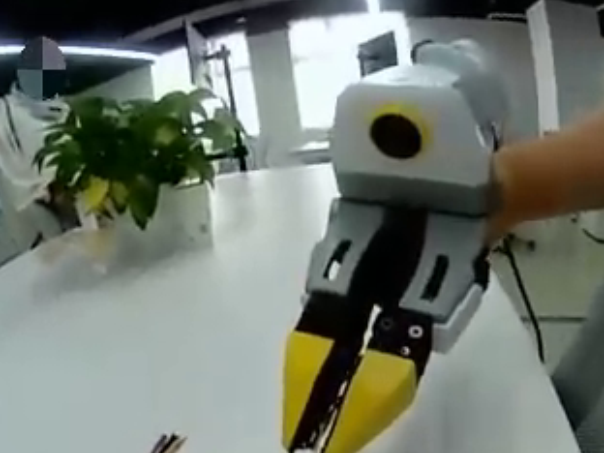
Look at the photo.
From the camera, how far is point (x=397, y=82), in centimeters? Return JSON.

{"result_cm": 17.0}

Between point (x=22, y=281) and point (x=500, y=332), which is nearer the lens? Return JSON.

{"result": "point (x=500, y=332)"}

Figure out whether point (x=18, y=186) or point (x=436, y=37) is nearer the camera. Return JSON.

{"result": "point (x=18, y=186)"}

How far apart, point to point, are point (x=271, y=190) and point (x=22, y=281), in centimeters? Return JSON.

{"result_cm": 75.3}

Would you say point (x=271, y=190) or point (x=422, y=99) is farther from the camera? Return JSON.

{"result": "point (x=271, y=190)"}

